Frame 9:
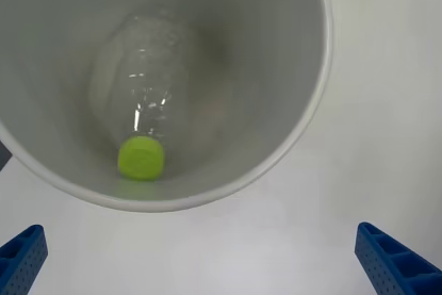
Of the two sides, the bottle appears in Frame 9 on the left.
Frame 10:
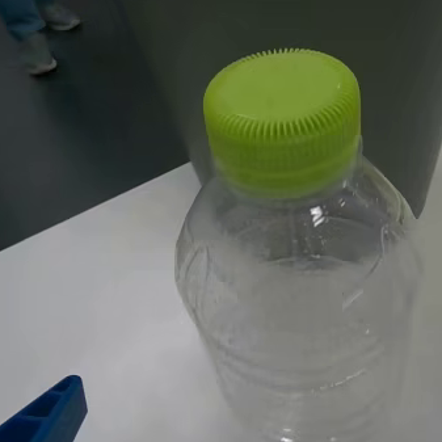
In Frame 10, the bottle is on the right.
